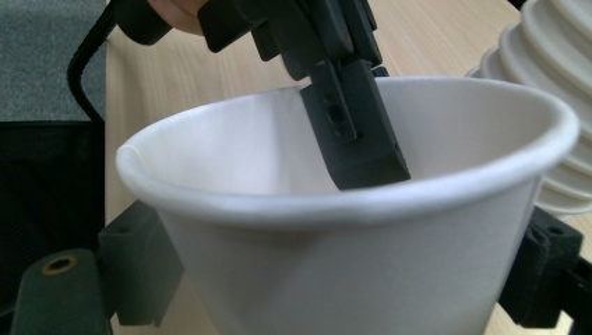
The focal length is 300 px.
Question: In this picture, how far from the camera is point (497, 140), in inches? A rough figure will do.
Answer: about 3 inches

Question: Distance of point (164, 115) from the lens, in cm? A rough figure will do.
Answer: about 21 centimeters

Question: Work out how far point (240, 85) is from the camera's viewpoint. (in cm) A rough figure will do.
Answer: about 25 centimeters

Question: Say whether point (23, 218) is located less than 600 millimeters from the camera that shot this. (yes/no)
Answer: yes

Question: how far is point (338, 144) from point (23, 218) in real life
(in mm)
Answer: about 281 millimeters

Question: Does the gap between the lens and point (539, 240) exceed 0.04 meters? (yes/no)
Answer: yes

